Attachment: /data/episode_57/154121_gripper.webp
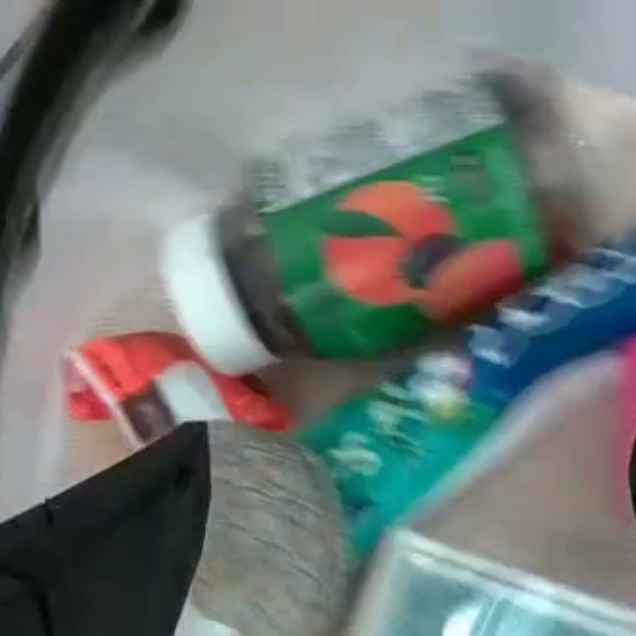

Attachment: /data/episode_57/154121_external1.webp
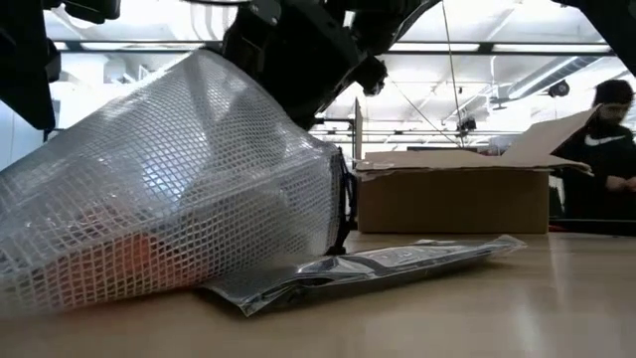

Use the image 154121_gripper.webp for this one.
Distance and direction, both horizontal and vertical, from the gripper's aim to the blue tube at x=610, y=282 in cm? right by 5.4 centimetres and up by 1.2 centimetres
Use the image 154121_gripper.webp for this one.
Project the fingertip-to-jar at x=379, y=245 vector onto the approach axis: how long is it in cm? about 7.9 centimetres
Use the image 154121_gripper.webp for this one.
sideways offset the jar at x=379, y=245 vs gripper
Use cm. left by 1.0 centimetres
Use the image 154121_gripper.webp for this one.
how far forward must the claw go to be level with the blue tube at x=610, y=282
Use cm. about 7.4 centimetres
